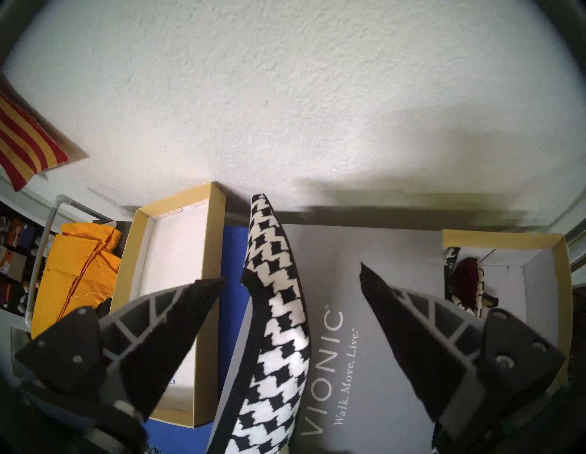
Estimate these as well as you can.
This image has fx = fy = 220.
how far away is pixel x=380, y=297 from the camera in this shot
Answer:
92 mm
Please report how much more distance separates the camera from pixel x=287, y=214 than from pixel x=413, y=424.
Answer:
245 mm
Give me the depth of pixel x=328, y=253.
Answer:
221 mm
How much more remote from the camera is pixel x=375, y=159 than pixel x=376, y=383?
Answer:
65 mm
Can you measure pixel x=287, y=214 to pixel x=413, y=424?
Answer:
308 mm
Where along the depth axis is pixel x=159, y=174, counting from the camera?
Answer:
319 mm
